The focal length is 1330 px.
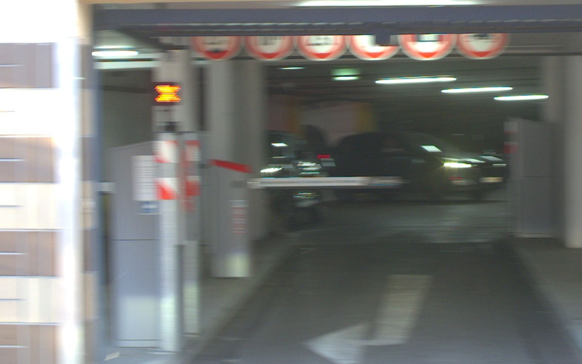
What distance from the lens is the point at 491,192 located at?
3046 cm

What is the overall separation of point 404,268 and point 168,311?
5.81 meters

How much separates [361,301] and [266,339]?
2113mm

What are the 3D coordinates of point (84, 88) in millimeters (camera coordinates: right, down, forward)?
(-1091, -489, 7028)

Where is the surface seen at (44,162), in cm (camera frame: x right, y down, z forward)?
(-132, -10, 716)

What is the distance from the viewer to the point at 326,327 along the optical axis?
1063 centimetres

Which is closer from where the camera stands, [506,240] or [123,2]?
[123,2]

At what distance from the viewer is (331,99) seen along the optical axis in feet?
99.6

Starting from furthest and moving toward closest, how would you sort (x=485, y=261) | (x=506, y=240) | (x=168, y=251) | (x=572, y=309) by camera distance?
(x=506, y=240) > (x=485, y=261) > (x=572, y=309) > (x=168, y=251)

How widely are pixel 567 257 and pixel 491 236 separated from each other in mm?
4242

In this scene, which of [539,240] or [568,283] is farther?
[539,240]

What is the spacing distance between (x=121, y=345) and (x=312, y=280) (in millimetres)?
4548

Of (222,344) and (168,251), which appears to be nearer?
(168,251)

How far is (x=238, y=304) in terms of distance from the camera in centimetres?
1108

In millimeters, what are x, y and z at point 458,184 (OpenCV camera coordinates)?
(3793, 54, 29967)

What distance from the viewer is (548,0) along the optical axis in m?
7.03

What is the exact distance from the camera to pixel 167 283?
882cm

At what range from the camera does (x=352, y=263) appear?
48.7 ft

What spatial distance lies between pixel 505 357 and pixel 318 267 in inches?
222

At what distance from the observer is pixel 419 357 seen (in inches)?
364

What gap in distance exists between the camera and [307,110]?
30123 mm

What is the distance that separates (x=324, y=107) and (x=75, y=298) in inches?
1014

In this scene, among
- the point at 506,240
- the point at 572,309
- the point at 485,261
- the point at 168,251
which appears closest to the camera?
the point at 168,251
